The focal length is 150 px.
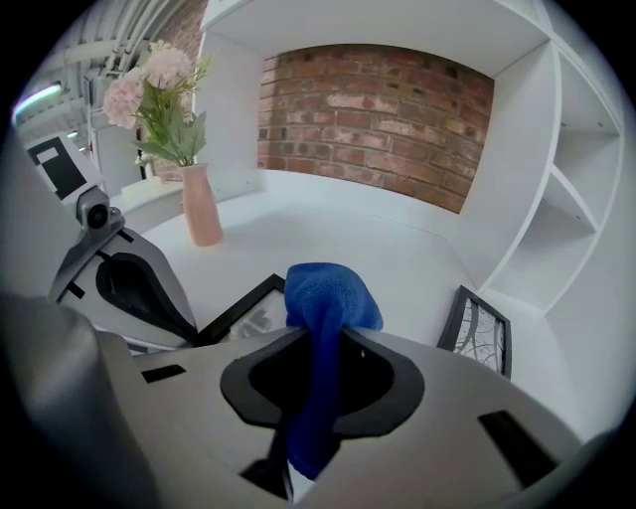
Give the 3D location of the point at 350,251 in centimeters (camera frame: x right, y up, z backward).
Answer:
(4.4, 0.4, -26.3)

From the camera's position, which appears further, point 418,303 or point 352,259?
point 352,259

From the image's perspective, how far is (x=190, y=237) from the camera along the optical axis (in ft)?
0.78

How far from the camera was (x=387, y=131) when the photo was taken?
0.36 meters

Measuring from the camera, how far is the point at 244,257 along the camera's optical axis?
212 mm

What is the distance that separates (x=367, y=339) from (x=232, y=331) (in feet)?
0.38

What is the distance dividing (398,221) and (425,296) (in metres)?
0.29

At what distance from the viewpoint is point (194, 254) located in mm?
198

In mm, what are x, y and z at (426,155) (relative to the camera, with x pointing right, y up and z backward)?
(308, 298, -357)

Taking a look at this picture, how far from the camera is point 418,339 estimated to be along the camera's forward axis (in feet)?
0.45

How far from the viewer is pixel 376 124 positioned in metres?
0.36

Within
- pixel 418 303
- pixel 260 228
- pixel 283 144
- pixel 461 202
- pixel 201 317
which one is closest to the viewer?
pixel 201 317

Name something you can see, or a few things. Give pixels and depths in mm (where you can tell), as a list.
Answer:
- brick wall (378, 110)
- blue cloth (328, 293): 105 mm

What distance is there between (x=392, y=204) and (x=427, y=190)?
0.494 ft

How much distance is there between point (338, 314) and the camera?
9.7cm

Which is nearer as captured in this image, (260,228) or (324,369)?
(324,369)

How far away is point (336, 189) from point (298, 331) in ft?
1.44

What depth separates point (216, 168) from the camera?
0.35 metres
